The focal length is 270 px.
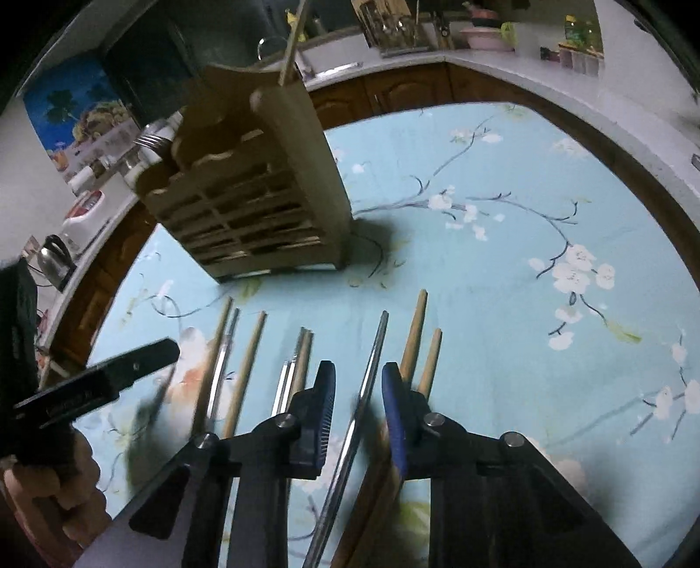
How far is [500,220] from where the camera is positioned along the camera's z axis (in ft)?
0.60

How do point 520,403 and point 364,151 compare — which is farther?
point 364,151

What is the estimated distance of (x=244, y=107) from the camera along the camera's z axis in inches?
6.05

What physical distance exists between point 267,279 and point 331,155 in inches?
4.60

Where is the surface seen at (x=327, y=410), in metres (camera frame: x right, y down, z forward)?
(-0.011, 0.042, 0.096)

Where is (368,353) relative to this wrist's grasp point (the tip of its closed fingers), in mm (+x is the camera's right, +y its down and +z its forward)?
(7, -5, 27)

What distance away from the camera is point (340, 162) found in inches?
12.65

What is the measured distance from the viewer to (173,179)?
0.14 meters

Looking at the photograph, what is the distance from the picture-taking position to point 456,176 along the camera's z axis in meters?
0.23

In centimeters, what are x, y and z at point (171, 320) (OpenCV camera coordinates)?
(-20.1, 2.2, 24.4)

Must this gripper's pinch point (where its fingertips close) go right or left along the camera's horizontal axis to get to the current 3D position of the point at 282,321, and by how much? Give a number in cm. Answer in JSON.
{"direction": "left", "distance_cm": 5.4}

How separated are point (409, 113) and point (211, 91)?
34.6 centimetres

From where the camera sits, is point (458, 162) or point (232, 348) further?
point (458, 162)

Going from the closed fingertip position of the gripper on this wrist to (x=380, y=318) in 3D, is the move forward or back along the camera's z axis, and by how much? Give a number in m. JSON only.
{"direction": "forward", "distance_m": 0.039}

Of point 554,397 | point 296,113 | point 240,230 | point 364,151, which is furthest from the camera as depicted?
point 364,151

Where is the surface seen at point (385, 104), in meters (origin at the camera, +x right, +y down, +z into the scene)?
(0.125, -0.828, 0.916)

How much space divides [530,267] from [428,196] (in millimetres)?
114

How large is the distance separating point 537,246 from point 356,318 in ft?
0.46

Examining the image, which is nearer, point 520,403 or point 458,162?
point 520,403

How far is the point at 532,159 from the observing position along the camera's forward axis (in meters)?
0.22

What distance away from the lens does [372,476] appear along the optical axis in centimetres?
11.4

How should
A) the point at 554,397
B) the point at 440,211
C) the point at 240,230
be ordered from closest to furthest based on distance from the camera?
the point at 554,397, the point at 240,230, the point at 440,211

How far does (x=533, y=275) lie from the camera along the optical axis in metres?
0.15

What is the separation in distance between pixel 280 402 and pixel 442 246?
15.3 centimetres

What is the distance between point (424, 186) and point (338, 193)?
9.0 cm

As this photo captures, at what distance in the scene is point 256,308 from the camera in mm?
210

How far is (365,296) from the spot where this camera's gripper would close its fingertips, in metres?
0.07
